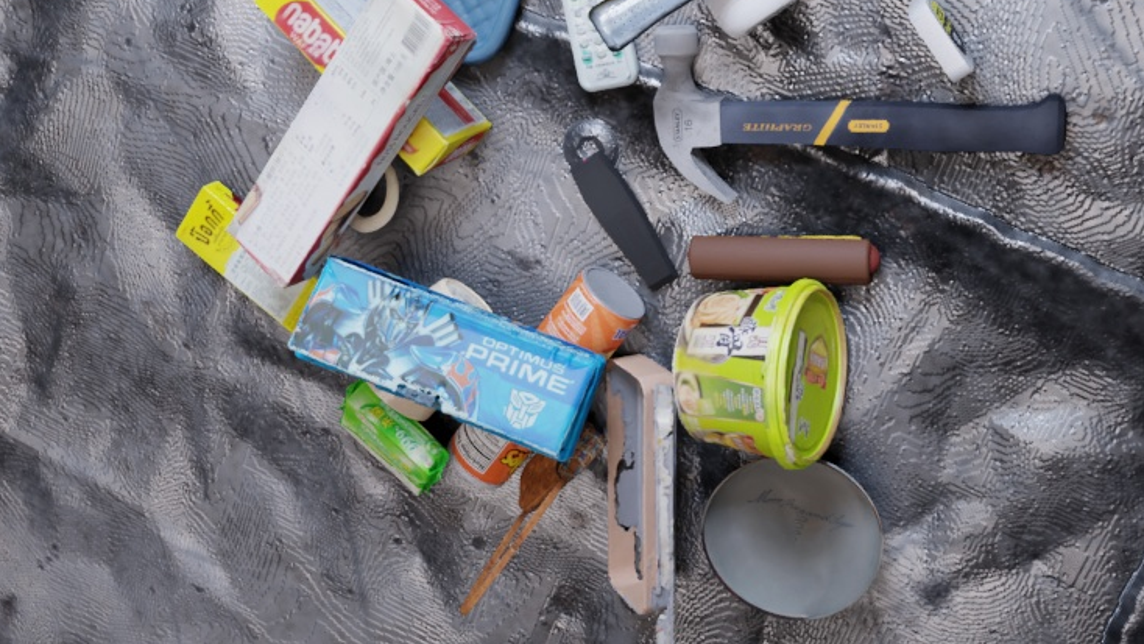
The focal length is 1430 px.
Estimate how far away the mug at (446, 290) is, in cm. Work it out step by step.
Endpoints: (467, 285), (398, 413)
Actual span ≈ 12.5 cm
Span in the image = √((467 - 398)² + (413 - 285)²) = 145 px
Distance from the camera = focal length · actual span / span in the image = 1430 · 12.5 / 145 = 123.3 cm
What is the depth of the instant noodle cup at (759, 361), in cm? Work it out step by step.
Endpoints: (799, 280), (799, 469)
Actual span ≈ 14.6 cm
Span in the image = 469 - 280 = 189 px
Distance from the camera = focal length · actual span / span in the image = 1430 · 14.6 / 189 = 110.5 cm
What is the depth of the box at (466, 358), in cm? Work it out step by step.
Endpoints: (308, 302), (588, 412)
Actual span ≈ 24.1 cm
Span in the image = √((588 - 308)² + (412 - 302)²) = 301 px
Distance from the camera = focal length · actual span / span in the image = 1430 · 24.1 / 301 = 114.5 cm
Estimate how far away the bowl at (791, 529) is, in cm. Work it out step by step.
Endpoints: (702, 538), (882, 538)
Actual span ≈ 14.7 cm
Span in the image = 882 - 702 = 180 px
Distance from the camera = focal length · actual span / span in the image = 1430 · 14.7 / 180 = 116.8 cm
